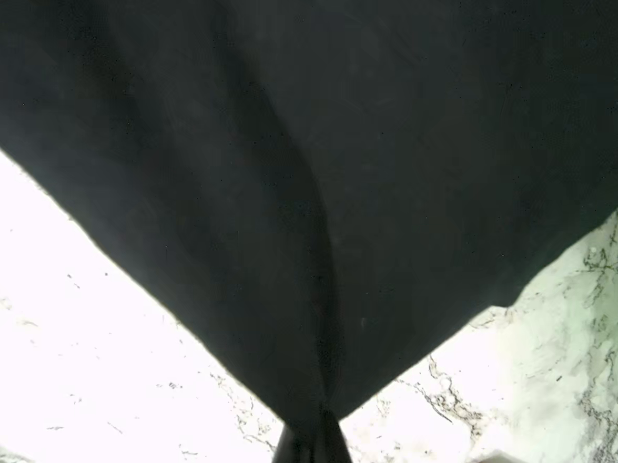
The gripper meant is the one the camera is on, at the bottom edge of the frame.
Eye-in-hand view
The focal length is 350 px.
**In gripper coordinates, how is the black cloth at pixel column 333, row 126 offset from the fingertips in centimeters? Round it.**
Right: 0 centimetres, then up: 7 centimetres, then forward: 6 centimetres.

